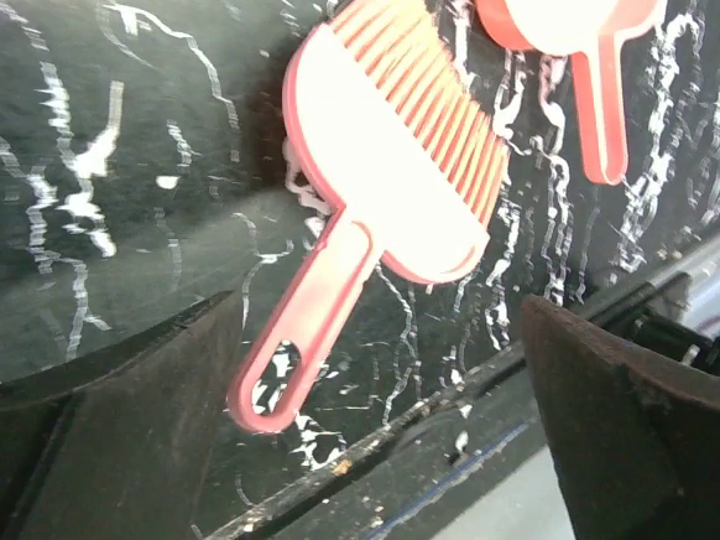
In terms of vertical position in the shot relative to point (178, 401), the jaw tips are further up.
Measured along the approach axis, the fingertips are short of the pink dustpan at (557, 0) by 20.2cm.
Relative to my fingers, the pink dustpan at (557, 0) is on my right.
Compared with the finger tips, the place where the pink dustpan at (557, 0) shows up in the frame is higher.
